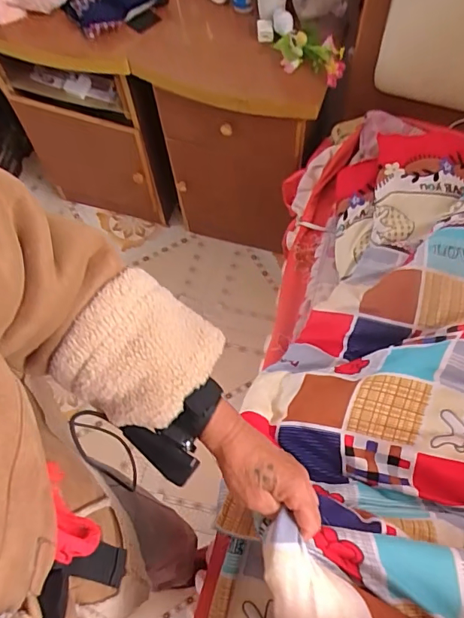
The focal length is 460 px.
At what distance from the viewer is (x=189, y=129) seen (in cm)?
114.3

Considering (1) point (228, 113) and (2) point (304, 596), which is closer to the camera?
(2) point (304, 596)

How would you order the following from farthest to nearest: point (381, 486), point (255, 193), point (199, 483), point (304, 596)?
point (255, 193), point (199, 483), point (381, 486), point (304, 596)

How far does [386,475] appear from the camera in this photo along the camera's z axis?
579mm

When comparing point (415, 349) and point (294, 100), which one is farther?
point (294, 100)

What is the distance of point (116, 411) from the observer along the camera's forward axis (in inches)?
14.84

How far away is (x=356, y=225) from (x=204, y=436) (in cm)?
64.9

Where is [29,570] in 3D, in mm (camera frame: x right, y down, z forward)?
(-105, 137, 231)

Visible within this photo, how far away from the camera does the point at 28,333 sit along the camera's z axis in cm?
34.3

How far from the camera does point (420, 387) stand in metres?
0.591

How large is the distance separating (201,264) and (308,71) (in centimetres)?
60.8

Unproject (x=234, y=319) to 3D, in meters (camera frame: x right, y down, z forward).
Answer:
(0.011, 0.041, 1.374)

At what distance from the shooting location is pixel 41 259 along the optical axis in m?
0.339

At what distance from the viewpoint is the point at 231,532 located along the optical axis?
0.533 meters

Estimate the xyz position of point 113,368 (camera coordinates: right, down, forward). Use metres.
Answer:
(-0.090, 0.048, 0.364)

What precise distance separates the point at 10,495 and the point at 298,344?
596 mm

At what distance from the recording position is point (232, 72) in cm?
113.0

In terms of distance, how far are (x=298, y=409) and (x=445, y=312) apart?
30.1 cm

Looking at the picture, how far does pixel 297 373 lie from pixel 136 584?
14.65 inches

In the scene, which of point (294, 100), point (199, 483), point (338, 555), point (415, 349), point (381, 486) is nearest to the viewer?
point (338, 555)

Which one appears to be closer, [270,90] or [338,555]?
[338,555]

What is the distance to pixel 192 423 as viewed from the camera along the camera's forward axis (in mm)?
372

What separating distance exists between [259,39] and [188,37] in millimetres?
174
